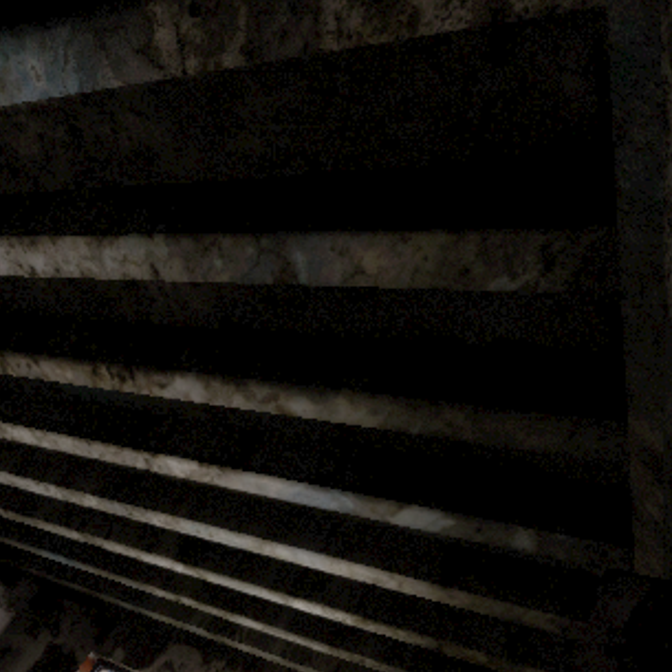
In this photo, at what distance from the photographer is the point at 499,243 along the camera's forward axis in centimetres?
149

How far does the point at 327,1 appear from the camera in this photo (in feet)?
4.46

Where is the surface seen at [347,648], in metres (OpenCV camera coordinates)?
(0.06, 1.74, 3.66)

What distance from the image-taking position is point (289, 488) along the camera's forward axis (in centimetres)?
266

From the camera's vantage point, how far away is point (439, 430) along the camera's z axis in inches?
78.3

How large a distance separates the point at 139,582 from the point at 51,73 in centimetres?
365

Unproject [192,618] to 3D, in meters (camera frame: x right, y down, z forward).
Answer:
(-1.02, 2.03, 4.82)

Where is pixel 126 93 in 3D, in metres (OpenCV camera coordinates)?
(-0.53, -0.59, 1.98)

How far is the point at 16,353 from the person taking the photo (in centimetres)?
297

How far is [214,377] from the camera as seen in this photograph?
2375 millimetres

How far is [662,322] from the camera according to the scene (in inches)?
43.1

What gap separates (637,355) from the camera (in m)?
1.21

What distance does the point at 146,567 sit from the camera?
4.62 m

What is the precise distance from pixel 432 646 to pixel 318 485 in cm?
116
